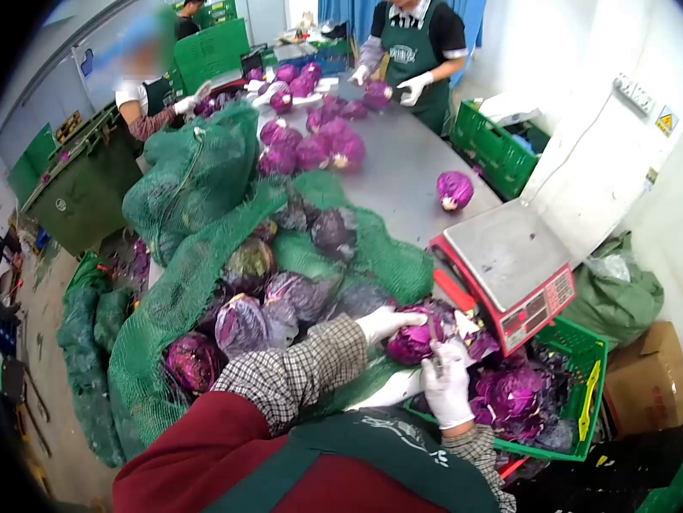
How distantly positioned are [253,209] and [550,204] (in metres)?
1.22

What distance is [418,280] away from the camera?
0.55 metres

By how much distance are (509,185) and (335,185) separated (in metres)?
1.02

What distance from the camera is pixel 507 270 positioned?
1.515ft

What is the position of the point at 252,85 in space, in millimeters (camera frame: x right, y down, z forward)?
(-559, -1011, 1256)

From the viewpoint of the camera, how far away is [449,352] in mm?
367

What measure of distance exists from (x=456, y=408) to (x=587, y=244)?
3.565ft

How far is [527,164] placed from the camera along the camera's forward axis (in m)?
0.98

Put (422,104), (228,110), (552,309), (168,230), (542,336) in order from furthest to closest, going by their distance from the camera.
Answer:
(422,104) > (228,110) > (542,336) > (168,230) > (552,309)

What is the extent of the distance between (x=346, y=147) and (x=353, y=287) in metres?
0.43

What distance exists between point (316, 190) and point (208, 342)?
42.8 cm

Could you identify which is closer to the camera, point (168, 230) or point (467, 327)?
point (467, 327)

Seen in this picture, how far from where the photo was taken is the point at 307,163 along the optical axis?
0.76 metres

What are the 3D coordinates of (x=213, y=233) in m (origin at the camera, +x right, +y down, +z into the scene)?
(-0.296, -0.053, 0.548)

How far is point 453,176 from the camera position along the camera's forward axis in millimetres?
626

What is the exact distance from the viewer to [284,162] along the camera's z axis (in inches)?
28.73

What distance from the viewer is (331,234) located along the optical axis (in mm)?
563

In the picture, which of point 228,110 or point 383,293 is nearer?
point 383,293

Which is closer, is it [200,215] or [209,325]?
[209,325]

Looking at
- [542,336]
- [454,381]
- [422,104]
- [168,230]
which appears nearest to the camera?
[454,381]

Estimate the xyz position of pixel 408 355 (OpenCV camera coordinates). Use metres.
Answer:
(0.111, 0.169, 0.415)

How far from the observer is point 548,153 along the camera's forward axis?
32.33 inches

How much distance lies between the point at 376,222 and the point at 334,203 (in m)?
0.14
